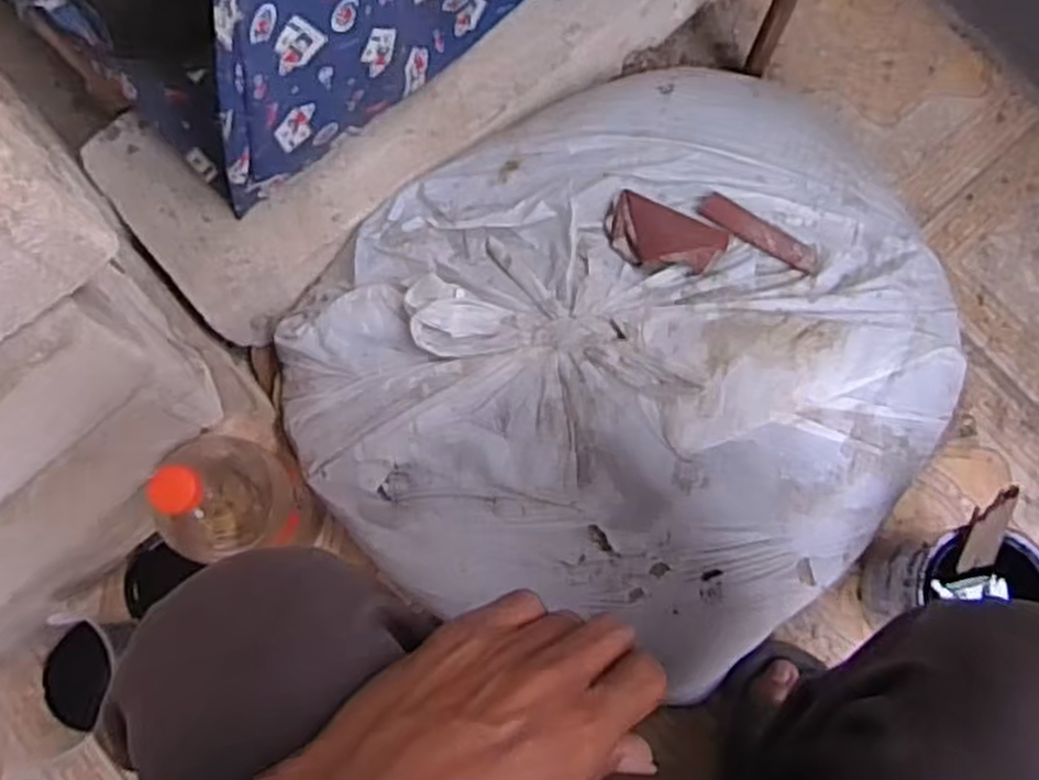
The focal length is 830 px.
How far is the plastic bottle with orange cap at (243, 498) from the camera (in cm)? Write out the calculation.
Edges: (145, 495), (311, 495)
Actual span ≈ 12.6 cm
Span in the image = 311 - 145 = 166 px
Distance from the camera = focal length * actual span / span in the image = 830 * 12.6 / 166 = 63.0 cm
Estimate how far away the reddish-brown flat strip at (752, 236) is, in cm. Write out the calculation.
Edges: (700, 199), (818, 268)
Actual span ≈ 10.9 cm
Span in the image = sqrt((818 - 700)^2 + (268 - 199)^2) = 137 px
Distance from the camera = focal length * actual span / span in the image = 830 * 10.9 / 137 = 66.0 cm
